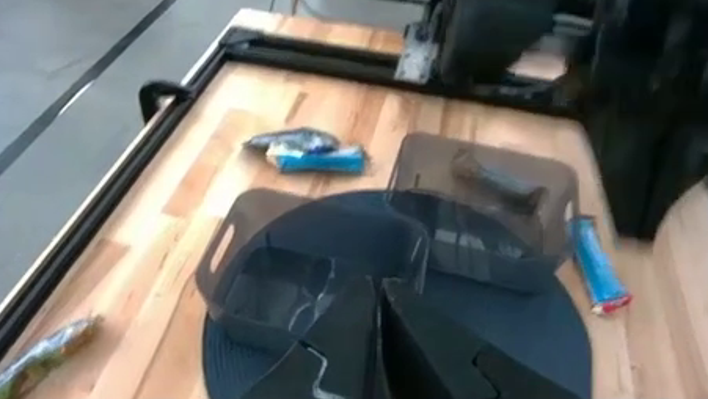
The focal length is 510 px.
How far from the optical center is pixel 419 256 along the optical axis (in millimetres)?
517

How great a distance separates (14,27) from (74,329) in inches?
106.01

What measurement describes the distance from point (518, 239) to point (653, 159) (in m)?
0.383

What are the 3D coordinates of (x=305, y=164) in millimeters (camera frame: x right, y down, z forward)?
(-63, -45, 652)

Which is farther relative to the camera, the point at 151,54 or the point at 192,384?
the point at 151,54

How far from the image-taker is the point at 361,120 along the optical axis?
74.3 cm

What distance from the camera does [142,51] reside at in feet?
7.925

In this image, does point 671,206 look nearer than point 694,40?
No

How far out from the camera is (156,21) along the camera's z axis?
8.578ft

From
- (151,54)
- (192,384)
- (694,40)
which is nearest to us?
(694,40)

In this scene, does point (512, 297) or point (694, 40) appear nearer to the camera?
point (694, 40)

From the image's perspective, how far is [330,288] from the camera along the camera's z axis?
0.533 m

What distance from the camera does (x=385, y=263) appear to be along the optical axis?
542mm

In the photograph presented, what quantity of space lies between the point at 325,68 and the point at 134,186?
354 millimetres

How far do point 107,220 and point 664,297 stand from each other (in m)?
0.628

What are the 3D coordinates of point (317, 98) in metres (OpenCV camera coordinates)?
(-0.056, -0.153, 0.774)

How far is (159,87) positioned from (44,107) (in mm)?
1714

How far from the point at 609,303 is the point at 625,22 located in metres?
0.393

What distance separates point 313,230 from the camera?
547mm

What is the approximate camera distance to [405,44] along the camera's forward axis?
84.8cm

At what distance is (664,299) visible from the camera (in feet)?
1.830

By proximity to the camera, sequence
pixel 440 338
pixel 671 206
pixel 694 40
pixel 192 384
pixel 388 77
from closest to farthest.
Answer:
pixel 440 338 → pixel 694 40 → pixel 671 206 → pixel 192 384 → pixel 388 77

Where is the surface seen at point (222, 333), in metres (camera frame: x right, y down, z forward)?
(-0.128, 0.130, 0.484)
